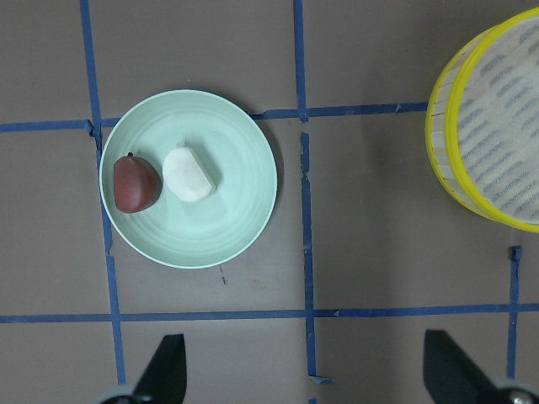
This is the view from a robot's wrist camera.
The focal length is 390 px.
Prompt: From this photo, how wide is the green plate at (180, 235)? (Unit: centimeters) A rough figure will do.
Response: Approximately 20 centimeters

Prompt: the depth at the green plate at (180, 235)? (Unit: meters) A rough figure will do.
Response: Approximately 0.47 meters

